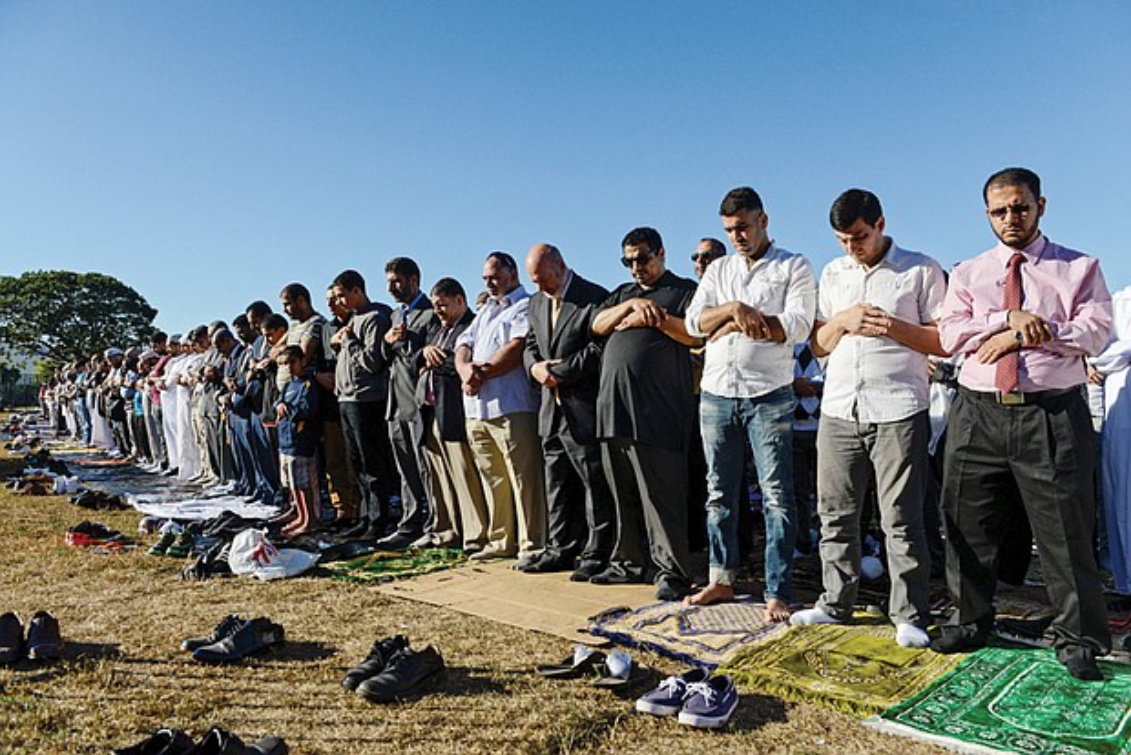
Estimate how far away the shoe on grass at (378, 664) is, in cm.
336.7
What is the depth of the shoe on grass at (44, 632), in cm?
374.5
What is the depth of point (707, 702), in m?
2.908
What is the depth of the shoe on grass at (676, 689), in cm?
301.0
